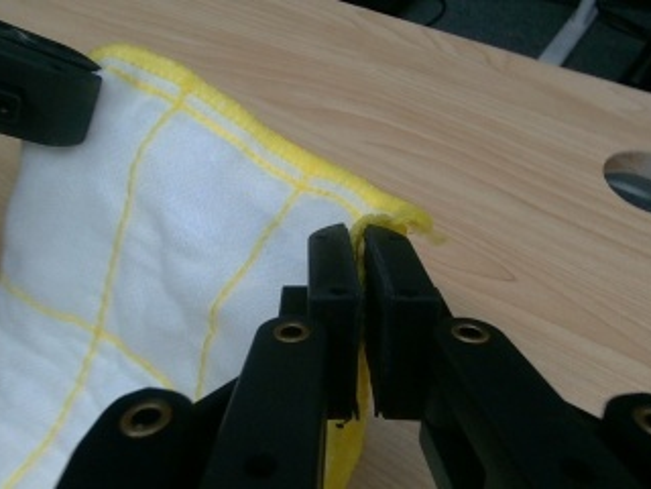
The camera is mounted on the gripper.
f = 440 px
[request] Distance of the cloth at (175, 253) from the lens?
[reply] Approx. 10.6 cm.
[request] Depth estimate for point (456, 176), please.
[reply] Approx. 24.9 cm.
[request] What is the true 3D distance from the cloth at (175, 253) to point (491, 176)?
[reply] Approx. 19.6 cm.
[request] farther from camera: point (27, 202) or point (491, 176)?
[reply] Point (491, 176).
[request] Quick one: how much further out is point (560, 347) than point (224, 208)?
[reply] Approx. 8.3 cm.
